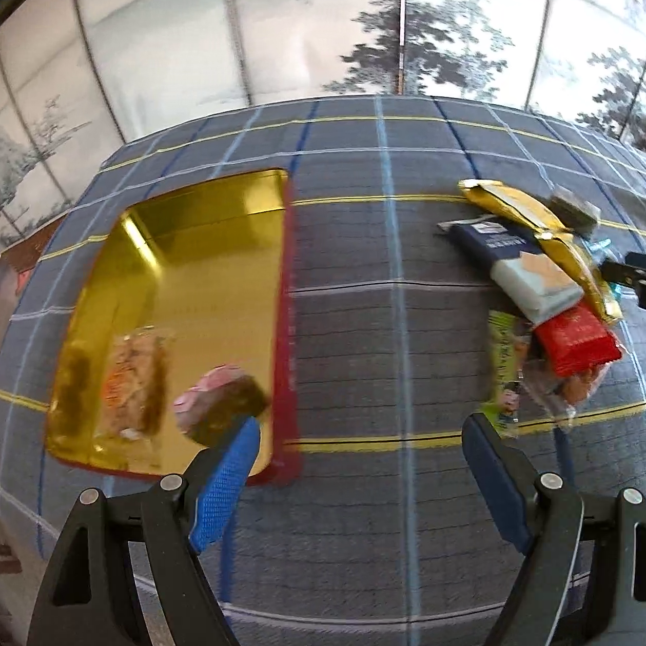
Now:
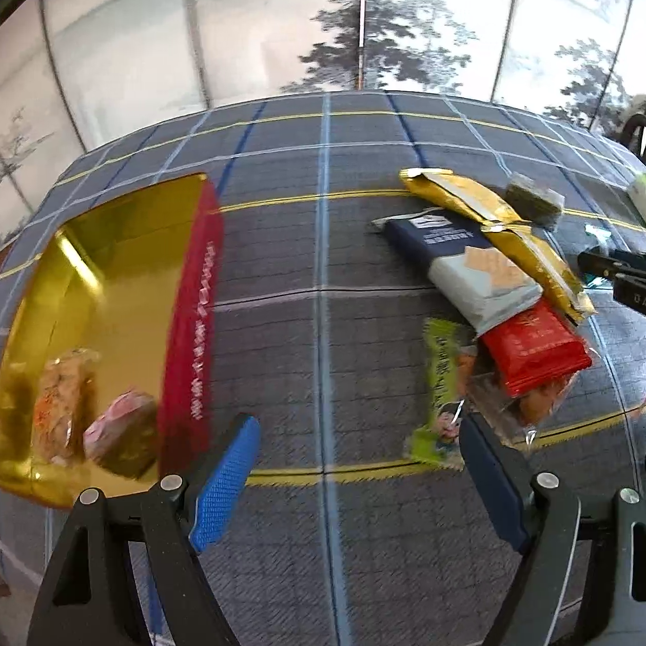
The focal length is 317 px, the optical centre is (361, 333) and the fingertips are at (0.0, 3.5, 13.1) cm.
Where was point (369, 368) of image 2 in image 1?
[442, 351]
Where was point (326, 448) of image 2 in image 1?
[406, 419]
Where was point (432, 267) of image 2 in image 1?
[494, 267]
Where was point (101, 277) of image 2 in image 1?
[164, 261]
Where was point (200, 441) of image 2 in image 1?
[293, 411]
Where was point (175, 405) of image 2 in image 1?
[280, 376]
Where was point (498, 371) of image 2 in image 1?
[547, 358]
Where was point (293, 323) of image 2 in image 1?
[374, 310]
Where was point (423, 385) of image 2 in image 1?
[488, 367]
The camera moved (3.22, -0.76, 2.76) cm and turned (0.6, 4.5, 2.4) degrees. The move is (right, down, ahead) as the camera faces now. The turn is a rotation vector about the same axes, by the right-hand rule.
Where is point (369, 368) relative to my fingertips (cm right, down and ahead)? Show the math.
Same point in image 1: (442, 351)
Lens distortion: small
With the camera's turn undone = (442, 351) rotated by (-0.6, -4.5, -2.4) degrees = (417, 351)
Parallax in x = 417 − 369 = 48 px
Pixels from centre = 417 − 361 = 56 px
Depth = (focal length × move right − pixels from centre × move ahead) / parallax = (317 × 3.22 − 56 × 2.76) / 48 = (1020.74 − 154.56) / 48 = 866.18 / 48 = 18.0 cm
Right of the camera = (x − centre x) × depth / focal length = (369 − 361) × 18.0 / 317 = 0.5 cm
Down from the camera = (y − centre y) × depth / focal length = (368 − 333) × 18.0 / 317 = 2.0 cm
Offset = (right, down, depth) − fingertips = (0.5, 2.0, 18.0) − (0.0, 3.5, 13.1) = (0.5, -1.5, 4.9) cm
Would the fingertips close on that exact spot? no
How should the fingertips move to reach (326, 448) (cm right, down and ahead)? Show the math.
Same point in image 1: (406, 419)
Lens distortion: small
With the camera's turn undone = (406, 419) rotated by (-0.6, -4.5, -2.4) degrees = (385, 420)
Parallax in x = 385 − 326 = 59 px
Pixels from centre = 385 − 361 = 24 px
Depth = (focal length × move right − pixels from centre × move ahead) / parallax = (317 × 3.22 − 24 × 2.76) / 59 = (1020.74 − 66.24) / 59 = 954.5 / 59 = 16.2 cm
Right of the camera ≈ -1.9 cm
Down from the camera ≈ 6.2 cm
Offset = (right, down, depth) − fingertips = (-1.9, 6.2, 16.2) − (0.0, 3.5, 13.1) = (-1.9, 2.7, 3.1) cm
Would the fingertips close on that exact spot? no
